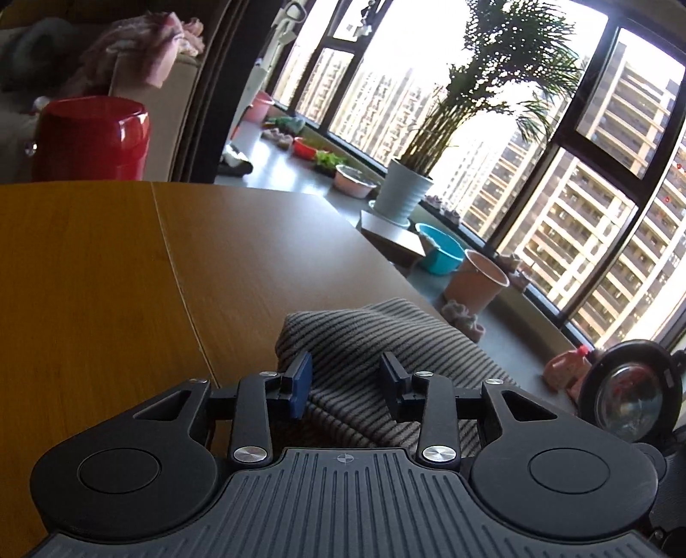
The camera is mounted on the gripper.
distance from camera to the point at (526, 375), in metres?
approximately 1.42 m
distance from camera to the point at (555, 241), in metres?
approximately 1.67 m
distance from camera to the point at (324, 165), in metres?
approximately 2.50 m
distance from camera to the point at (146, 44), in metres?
approximately 0.51 m
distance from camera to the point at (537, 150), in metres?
approximately 1.62 m
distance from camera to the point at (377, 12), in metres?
approximately 2.20 m
